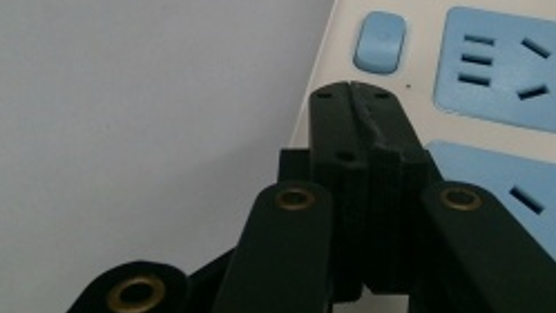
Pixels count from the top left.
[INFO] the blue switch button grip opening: 1.0 cm.
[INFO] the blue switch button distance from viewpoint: 12.9 cm.
